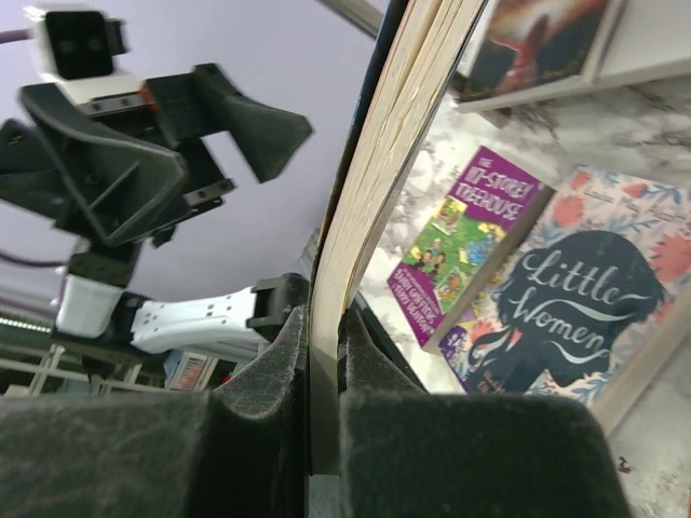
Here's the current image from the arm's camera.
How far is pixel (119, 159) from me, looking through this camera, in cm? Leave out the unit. 23.1
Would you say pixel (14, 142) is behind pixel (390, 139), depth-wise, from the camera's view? Yes.
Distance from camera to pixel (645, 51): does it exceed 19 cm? Yes.
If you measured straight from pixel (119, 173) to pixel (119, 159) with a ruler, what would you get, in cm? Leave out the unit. 0.9
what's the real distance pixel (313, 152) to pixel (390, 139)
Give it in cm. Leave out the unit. 69.9
